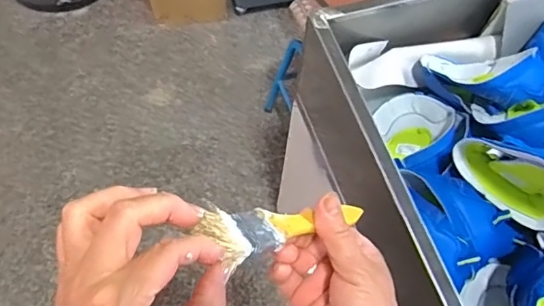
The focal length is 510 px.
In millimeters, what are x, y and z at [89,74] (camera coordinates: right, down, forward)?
(-624, -269, 1756)

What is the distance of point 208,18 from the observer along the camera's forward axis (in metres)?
1.865

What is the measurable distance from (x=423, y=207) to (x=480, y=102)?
0.721 feet

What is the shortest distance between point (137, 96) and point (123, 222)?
151.6 centimetres

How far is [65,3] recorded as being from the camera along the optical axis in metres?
1.872

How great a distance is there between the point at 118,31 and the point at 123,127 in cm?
38.4

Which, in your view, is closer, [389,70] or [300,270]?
[300,270]

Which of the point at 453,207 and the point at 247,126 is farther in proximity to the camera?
the point at 247,126

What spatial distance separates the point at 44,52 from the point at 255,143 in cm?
83.4

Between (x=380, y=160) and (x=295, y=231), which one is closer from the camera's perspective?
(x=295, y=231)

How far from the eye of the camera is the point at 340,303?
36.0cm

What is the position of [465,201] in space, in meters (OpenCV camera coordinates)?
(0.254, 0.063, 0.675)

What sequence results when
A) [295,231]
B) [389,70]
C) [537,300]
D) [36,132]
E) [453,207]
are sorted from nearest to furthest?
1. [295,231]
2. [537,300]
3. [453,207]
4. [389,70]
5. [36,132]

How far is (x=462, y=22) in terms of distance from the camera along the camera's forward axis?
876 millimetres

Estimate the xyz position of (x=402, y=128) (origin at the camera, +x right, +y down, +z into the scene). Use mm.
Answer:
(215, -40, 844)

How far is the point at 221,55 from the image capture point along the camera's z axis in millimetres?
1739

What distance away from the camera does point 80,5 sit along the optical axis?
1.884m

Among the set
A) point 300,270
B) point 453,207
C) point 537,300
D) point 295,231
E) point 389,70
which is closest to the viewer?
point 295,231

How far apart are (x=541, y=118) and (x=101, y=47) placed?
1.515m

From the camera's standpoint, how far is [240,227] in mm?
341

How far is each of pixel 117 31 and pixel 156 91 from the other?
0.277m

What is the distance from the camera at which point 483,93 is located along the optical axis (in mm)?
732

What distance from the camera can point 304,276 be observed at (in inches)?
15.77
